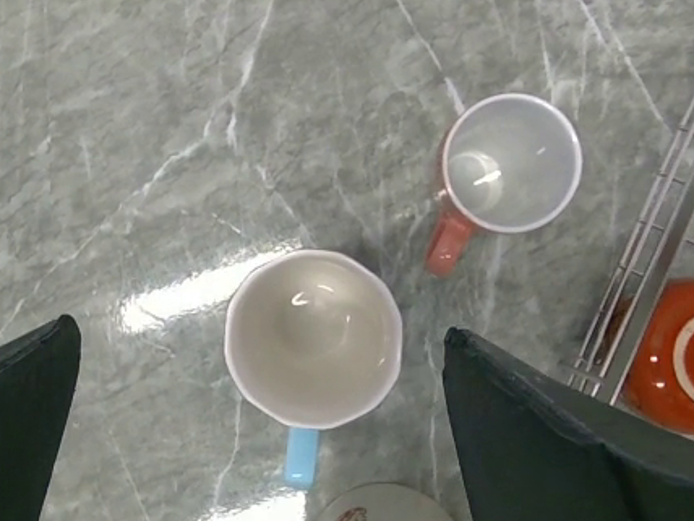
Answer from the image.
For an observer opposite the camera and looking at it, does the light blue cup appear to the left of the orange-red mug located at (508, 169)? no
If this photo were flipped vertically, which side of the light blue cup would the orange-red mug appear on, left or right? right
